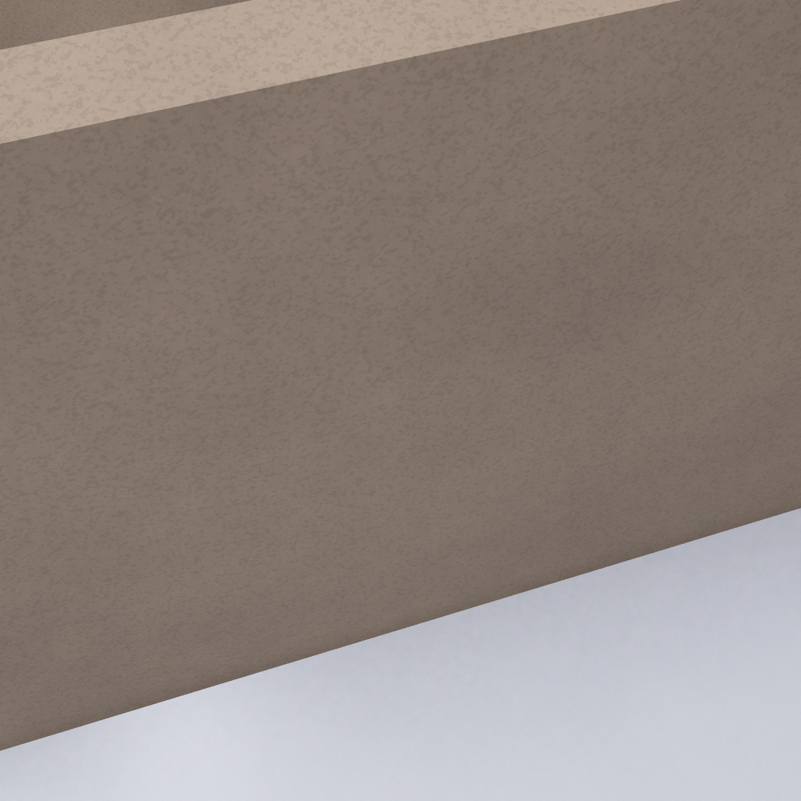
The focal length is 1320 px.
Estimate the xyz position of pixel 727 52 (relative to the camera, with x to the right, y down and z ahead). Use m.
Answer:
(0.041, -0.043, 0.163)

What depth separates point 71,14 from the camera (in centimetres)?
38.6

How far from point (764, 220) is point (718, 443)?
7.4 centimetres

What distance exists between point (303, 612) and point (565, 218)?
11.6cm

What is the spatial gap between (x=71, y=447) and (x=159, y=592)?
2.19 inches

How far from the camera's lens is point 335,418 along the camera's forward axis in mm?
206

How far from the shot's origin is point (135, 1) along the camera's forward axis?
1.278ft

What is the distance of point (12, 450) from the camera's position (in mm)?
184

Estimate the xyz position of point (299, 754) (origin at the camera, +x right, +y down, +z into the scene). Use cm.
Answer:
(-2.1, 7.4, 27.5)

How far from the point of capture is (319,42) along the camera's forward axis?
5.77 inches

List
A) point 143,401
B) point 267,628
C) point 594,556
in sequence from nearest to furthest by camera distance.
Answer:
point 143,401 → point 267,628 → point 594,556

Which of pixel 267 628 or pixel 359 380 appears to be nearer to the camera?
pixel 359 380

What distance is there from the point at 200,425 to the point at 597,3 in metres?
0.084

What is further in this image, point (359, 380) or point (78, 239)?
point (359, 380)

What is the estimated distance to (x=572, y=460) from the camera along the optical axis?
247mm

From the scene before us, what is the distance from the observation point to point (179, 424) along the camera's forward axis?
0.192m

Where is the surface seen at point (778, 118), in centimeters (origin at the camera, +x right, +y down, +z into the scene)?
(5.1, -3.8, 17.8)

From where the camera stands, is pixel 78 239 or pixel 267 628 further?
pixel 267 628

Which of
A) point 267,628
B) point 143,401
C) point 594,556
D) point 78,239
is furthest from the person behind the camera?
point 594,556

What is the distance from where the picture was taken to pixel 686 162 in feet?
0.589

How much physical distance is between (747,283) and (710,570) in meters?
0.107

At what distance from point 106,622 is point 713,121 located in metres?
0.139

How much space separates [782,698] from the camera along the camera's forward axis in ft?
0.938
